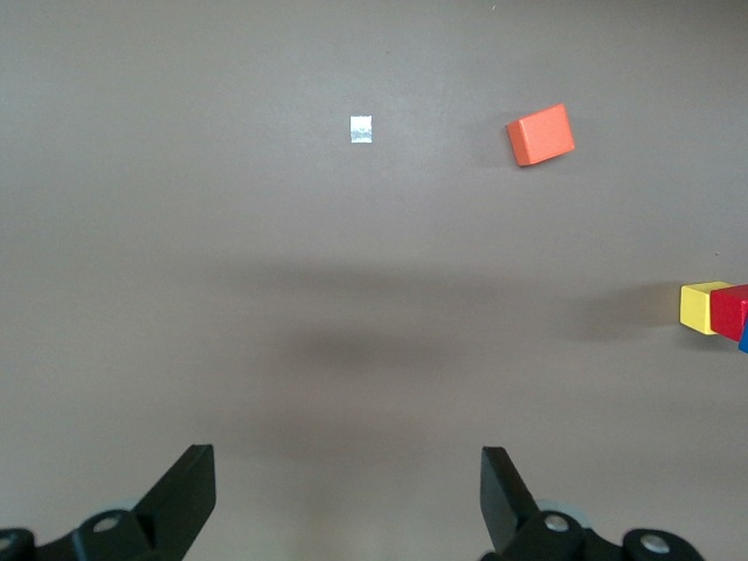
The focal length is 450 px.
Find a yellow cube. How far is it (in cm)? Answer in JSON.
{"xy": [704, 306], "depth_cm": 52.4}
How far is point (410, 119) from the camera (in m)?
0.52
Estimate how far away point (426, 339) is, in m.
0.57
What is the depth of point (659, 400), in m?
0.59
